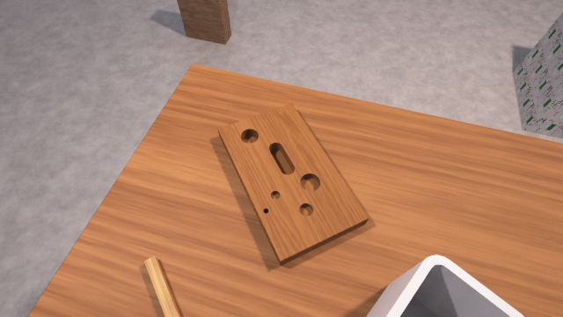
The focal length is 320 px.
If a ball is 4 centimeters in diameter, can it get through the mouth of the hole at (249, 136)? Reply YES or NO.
NO

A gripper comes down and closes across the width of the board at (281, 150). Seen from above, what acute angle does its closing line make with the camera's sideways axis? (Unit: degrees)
28 deg

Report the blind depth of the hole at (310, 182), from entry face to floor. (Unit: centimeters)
1 centimeter

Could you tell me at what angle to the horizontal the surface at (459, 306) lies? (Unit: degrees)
90 deg

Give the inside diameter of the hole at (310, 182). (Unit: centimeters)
2 centimeters

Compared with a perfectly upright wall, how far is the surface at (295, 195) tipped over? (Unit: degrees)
90 deg

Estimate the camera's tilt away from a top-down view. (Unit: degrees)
33 deg

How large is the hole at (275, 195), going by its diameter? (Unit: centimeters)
1 centimeter

